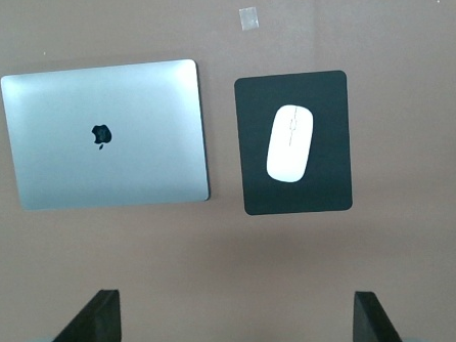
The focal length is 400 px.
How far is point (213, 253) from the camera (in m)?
0.622
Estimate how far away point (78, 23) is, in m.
0.587
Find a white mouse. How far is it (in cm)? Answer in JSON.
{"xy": [290, 140], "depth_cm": 58.7}
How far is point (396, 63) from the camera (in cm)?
56.4
